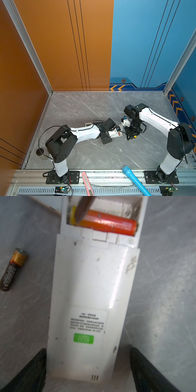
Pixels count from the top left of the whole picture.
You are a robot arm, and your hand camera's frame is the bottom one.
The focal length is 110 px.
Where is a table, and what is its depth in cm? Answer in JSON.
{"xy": [190, 297], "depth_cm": 8.0}
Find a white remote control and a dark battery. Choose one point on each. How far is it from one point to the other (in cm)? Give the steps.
White remote control: pixel (92, 290), depth ≈ 7.5 cm
Dark battery: pixel (12, 269), depth ≈ 10.4 cm
Gap across the image ≈ 7.7 cm
Depth gap = 10.4 − 7.5 = 2.9 cm
Straight-line distance = √(gap across the image² + depth gap²) = √(7.7² + 2.9²) = 8.2 cm
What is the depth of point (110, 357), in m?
0.084
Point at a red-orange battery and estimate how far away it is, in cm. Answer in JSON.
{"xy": [107, 224], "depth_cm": 6.9}
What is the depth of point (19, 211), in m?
0.102
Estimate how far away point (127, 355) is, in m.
0.099
